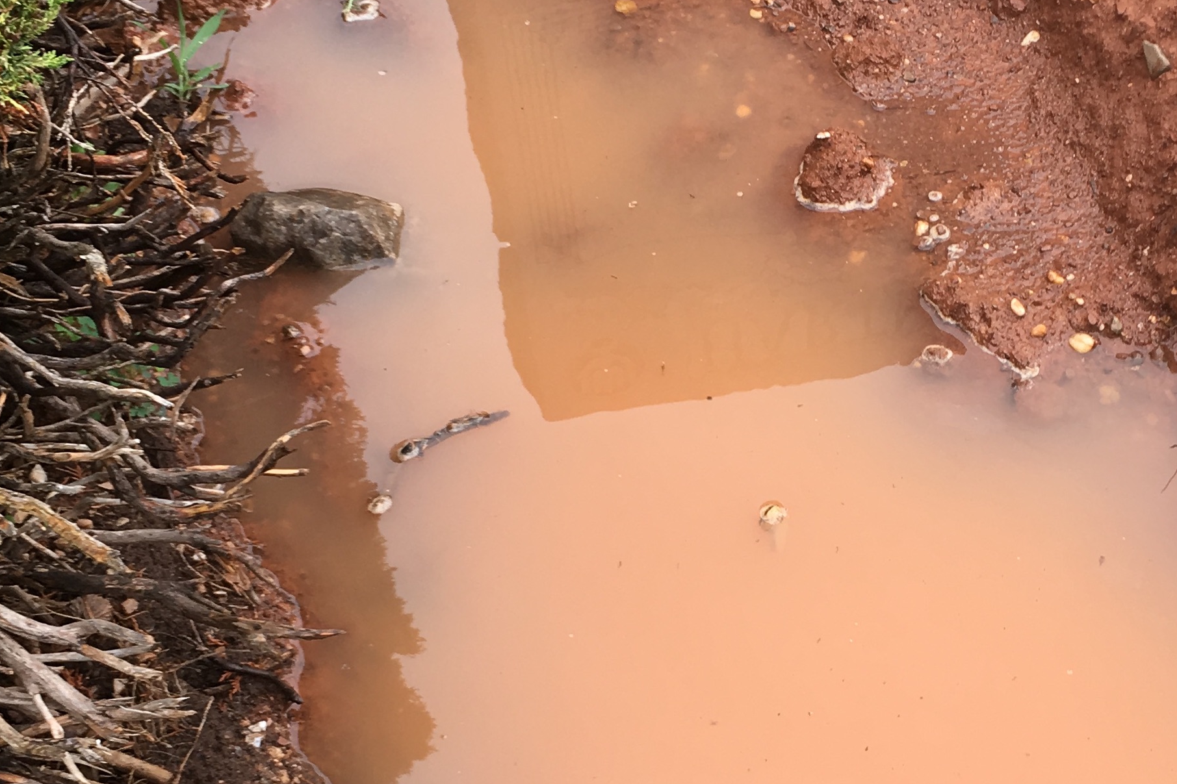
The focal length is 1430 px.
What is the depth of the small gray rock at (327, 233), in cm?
294.3
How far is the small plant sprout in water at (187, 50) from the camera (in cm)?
311.1
